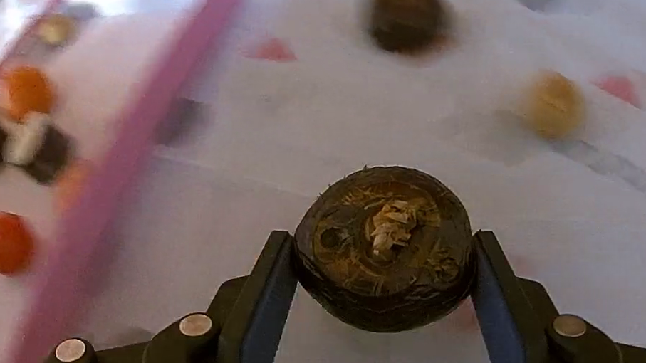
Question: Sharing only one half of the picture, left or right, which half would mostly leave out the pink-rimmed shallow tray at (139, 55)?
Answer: Right

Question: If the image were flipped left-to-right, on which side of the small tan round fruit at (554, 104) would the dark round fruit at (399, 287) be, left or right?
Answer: Right

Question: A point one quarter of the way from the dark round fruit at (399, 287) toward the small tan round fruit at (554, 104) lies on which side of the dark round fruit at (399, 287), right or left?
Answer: Right

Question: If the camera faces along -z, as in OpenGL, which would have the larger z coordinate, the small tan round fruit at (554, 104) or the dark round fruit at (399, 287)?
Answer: The dark round fruit

